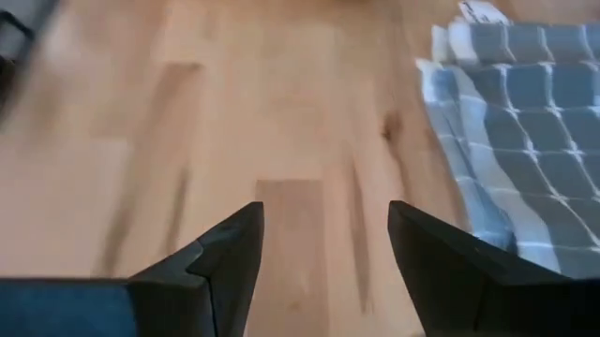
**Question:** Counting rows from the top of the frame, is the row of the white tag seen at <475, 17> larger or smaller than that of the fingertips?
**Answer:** The row number is smaller for the white tag seen at <475, 17>.

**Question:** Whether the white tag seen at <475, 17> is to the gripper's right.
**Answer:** Yes

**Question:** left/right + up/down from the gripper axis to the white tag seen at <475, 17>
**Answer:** Go 0.142 meters right and 0.087 meters up.

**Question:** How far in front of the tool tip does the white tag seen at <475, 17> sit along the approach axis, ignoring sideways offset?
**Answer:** The white tag seen at <475, 17>: 0.193 meters.

